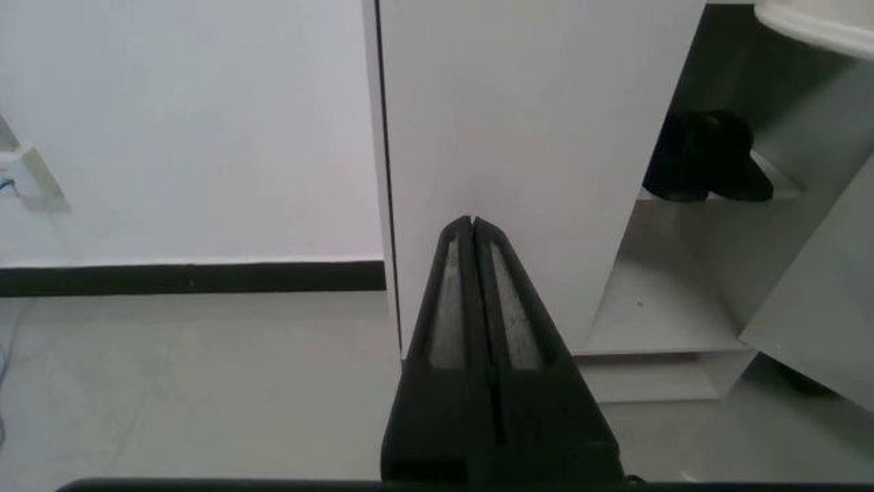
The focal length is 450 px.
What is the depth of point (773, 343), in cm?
60.1
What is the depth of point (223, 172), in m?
0.728
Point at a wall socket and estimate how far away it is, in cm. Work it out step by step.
Pixel: (22, 164)
Endpoints: (31, 145), (31, 196)
Apparent size = 196 − 145 = 51 px
Real size ≈ 8.2 cm
Distance from the camera = focal length × real size ÷ apparent size = 450 × 8.2 ÷ 51 = 72.4 cm
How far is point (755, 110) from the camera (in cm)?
62.2
